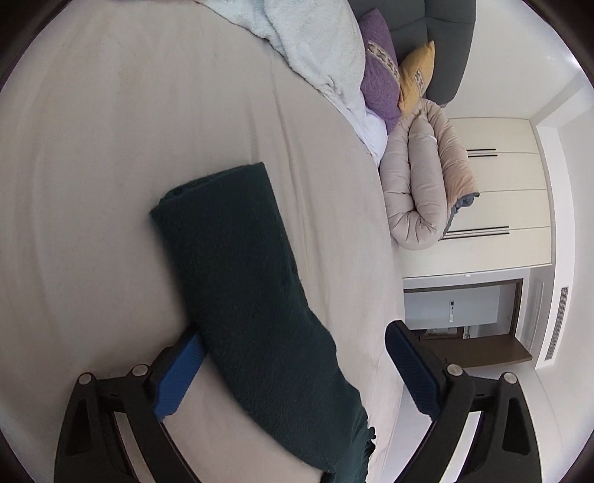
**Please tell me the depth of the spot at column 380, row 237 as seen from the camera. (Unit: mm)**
586 millimetres from the camera.

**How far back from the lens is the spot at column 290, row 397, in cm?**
Depth: 14.9 centimetres.

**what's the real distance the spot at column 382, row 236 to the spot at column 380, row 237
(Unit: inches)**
1.4 inches or so.

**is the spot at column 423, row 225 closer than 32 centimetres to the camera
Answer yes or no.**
No.

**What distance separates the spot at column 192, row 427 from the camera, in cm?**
Its depth is about 8.4 centimetres.

